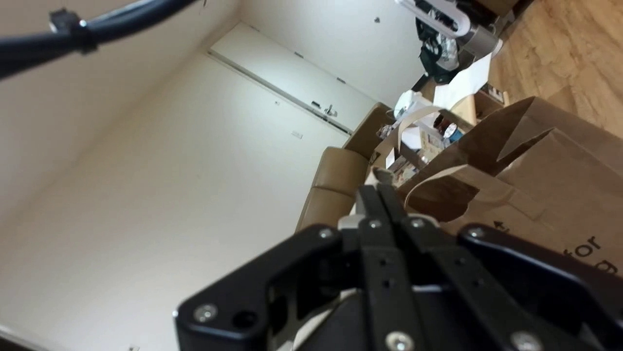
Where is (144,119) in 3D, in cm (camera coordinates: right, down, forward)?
(-198.8, -67.2, 420.2)

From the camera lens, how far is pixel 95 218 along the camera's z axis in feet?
11.620

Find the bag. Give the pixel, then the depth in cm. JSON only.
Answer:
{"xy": [550, 194], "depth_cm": 49.8}

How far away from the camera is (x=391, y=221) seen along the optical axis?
0.139m

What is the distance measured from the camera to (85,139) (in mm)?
3713

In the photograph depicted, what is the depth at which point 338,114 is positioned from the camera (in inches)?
198.71

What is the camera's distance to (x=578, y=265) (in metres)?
0.105

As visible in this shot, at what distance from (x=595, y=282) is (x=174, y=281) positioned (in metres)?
3.830

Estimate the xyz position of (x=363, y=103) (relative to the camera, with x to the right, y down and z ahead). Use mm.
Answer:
(729, -1079, 5263)

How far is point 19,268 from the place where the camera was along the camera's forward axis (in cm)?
313.3

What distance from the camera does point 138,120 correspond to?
13.674ft

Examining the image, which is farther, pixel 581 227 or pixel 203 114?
pixel 203 114

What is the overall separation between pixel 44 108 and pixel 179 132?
1.433 m

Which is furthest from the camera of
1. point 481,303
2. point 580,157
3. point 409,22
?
point 409,22

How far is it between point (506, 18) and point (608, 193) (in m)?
4.089

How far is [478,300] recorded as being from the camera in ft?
0.271

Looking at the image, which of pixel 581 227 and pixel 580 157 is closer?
pixel 580 157

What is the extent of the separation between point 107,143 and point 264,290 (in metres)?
4.478
